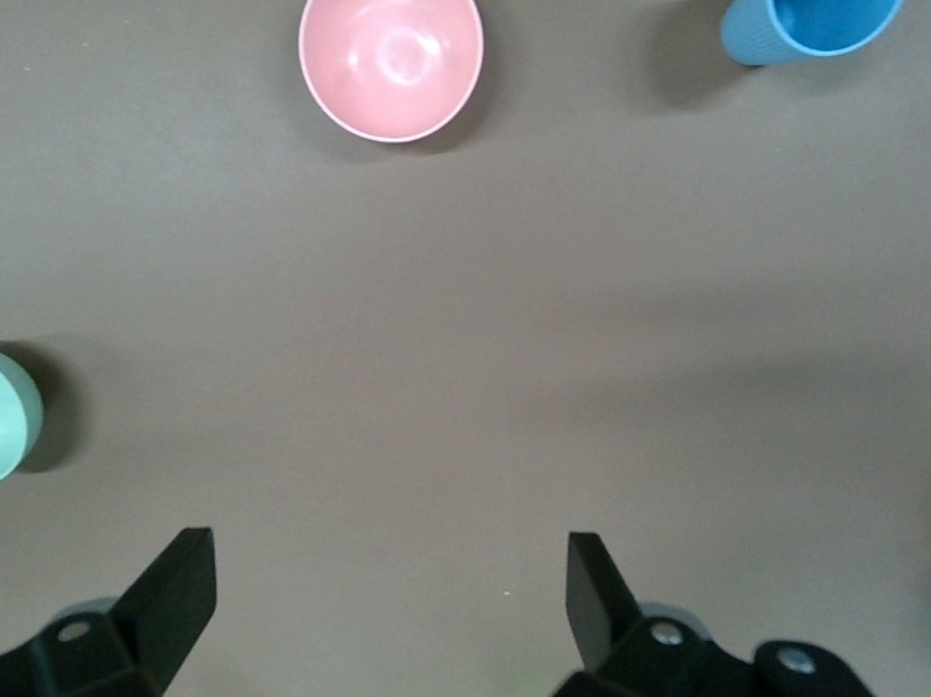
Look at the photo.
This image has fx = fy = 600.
(1) Move the jaws to point at the pink bowl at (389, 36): how far each way? Write numbers in words.
Solution: left one inch and up ten inches
(2) How far does the camera sit from the pink bowl? Write numbers in words.
Solution: nineteen inches
